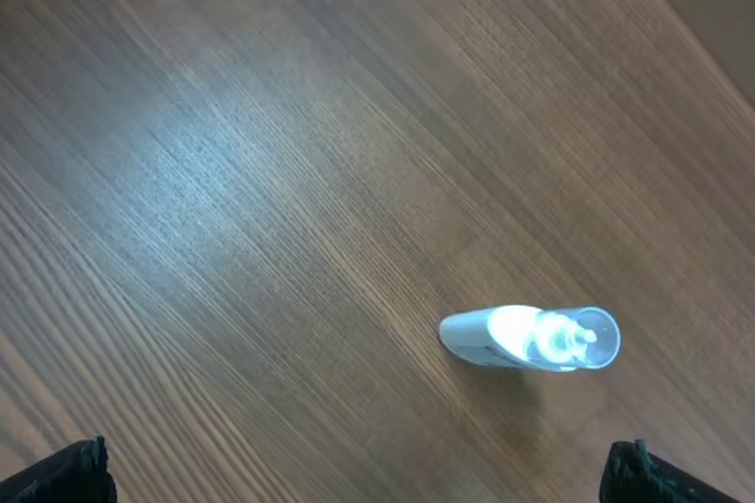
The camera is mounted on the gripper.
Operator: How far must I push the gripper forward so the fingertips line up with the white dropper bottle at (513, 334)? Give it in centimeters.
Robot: 17.1 centimeters
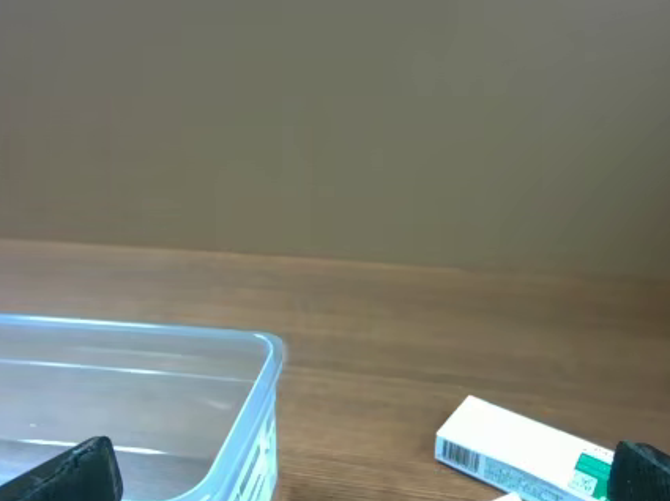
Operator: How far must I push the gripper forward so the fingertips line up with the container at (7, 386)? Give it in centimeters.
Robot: 19.7 centimeters
